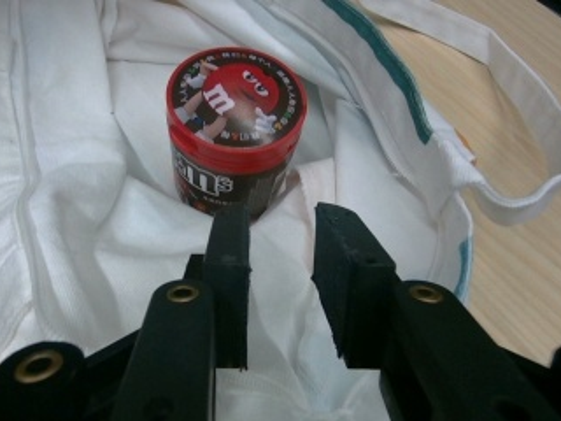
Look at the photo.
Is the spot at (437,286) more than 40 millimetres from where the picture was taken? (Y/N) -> Y
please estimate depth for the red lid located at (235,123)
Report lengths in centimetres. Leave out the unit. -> 16.2
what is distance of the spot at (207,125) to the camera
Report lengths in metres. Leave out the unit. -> 0.159
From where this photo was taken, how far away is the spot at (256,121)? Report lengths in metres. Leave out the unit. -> 0.164
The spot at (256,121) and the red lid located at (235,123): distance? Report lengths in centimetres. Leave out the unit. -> 0.9
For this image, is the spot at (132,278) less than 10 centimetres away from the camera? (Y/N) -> N
